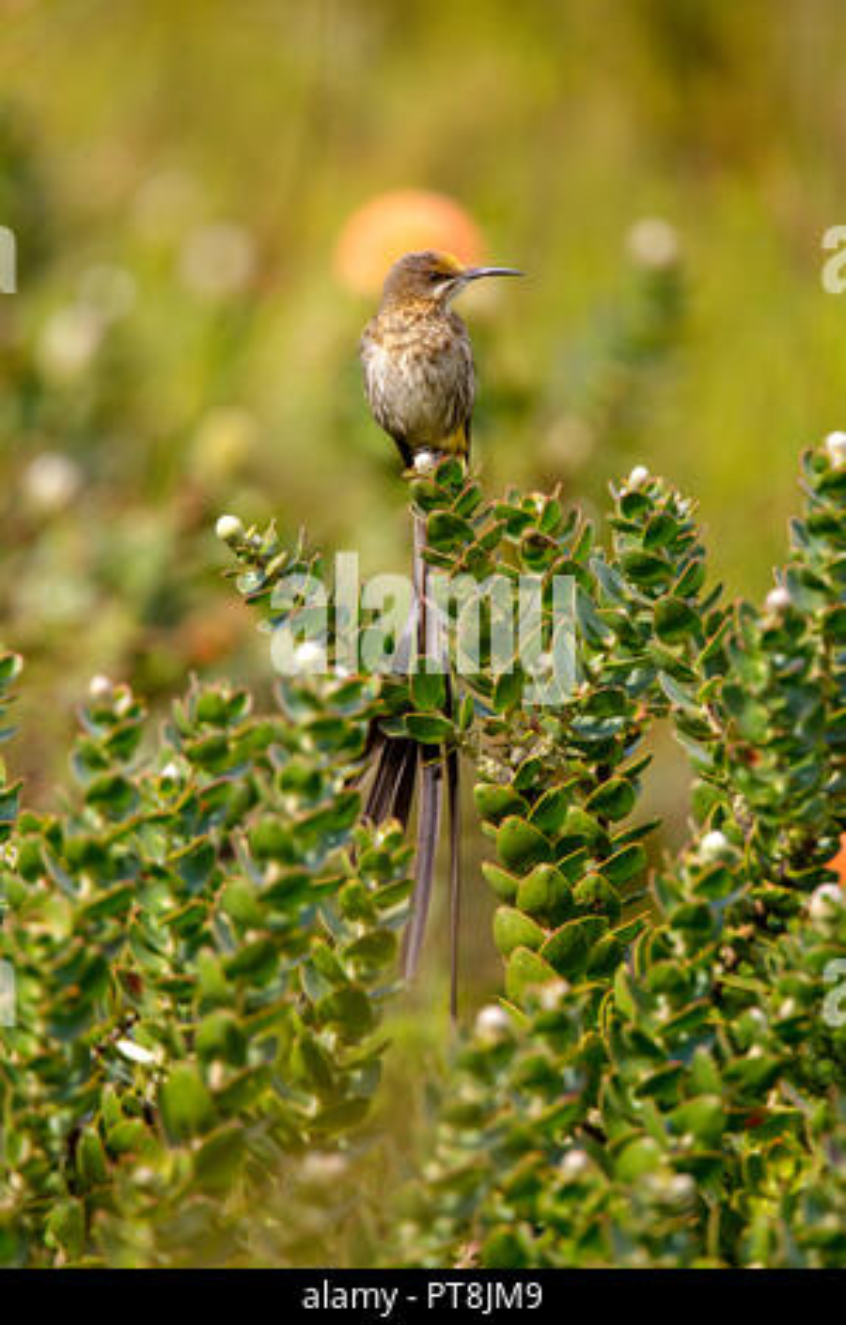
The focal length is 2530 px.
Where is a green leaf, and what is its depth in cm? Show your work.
Pixel: (184, 1103)
Endpoints: (184, 1064), (184, 1140)
Size in pixels = 1140 − 1064 = 76 px
Actual size ≈ 3.4 cm
Distance = focal length × actual size ÷ size in pixels = 2530 × 3.4 ÷ 76 = 113.2 cm
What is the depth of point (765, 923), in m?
1.216
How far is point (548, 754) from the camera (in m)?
1.301
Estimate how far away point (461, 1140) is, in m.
1.112
